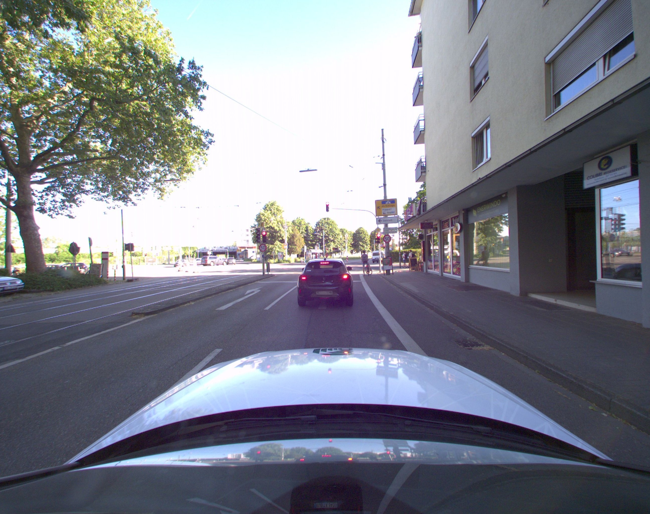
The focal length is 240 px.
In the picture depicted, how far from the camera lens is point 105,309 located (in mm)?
7427

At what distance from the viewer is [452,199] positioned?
342 inches

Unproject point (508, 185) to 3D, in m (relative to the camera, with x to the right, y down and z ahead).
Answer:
(5.15, -1.99, 6.99)

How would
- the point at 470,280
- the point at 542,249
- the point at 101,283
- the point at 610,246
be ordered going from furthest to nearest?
the point at 101,283, the point at 470,280, the point at 542,249, the point at 610,246

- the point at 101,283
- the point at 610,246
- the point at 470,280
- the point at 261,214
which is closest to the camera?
the point at 610,246

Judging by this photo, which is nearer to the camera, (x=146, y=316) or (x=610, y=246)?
(x=610, y=246)

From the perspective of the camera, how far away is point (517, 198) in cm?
706

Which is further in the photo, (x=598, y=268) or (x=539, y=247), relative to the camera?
(x=539, y=247)

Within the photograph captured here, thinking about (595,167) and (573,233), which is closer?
(595,167)

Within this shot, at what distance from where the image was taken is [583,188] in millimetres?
5006

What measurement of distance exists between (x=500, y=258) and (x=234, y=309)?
31.3 ft

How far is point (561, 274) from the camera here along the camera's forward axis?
6.92 meters

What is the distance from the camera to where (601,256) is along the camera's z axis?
4.92 meters

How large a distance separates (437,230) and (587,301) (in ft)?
30.1

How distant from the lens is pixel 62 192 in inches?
701

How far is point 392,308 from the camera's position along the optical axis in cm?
688

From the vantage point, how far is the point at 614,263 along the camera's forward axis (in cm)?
469

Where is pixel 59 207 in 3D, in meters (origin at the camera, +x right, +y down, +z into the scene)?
(-19.94, -3.49, 17.97)

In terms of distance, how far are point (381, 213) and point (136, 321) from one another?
15.1m

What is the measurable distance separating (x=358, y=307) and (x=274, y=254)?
179ft

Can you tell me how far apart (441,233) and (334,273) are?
29.9ft

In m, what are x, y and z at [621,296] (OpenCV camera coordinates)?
(5.38, 0.74, 4.48)

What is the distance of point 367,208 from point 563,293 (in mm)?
12360
